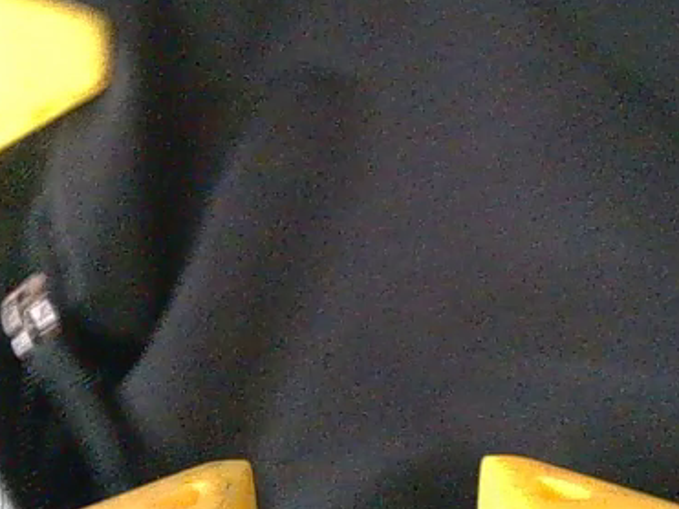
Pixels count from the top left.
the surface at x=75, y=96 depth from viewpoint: 148 mm
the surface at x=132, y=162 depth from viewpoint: 147 mm
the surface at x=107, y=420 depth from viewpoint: 136 mm
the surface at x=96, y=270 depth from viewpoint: 141 mm
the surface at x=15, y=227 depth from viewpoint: 148 mm
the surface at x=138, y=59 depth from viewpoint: 153 mm
